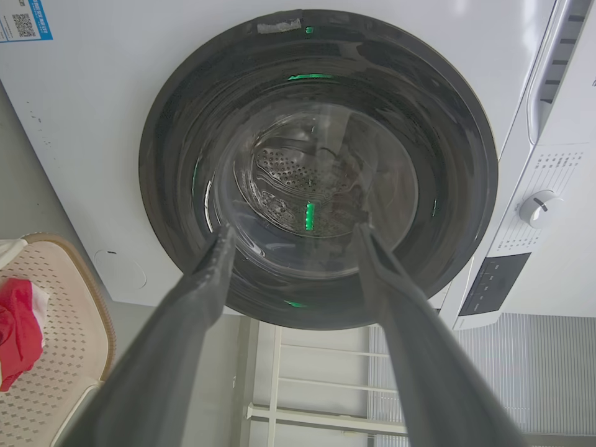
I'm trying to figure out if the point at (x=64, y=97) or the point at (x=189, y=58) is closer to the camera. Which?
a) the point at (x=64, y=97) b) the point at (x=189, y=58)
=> b
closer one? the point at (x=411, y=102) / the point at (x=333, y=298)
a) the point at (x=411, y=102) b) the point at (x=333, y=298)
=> a
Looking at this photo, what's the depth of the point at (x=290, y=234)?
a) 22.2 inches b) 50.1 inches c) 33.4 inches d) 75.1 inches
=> a
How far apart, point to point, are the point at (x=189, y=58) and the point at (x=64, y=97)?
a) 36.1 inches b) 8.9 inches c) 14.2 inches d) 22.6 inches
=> b
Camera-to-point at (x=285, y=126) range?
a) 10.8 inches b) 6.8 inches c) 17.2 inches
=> c
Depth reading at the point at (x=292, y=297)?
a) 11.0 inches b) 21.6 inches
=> b
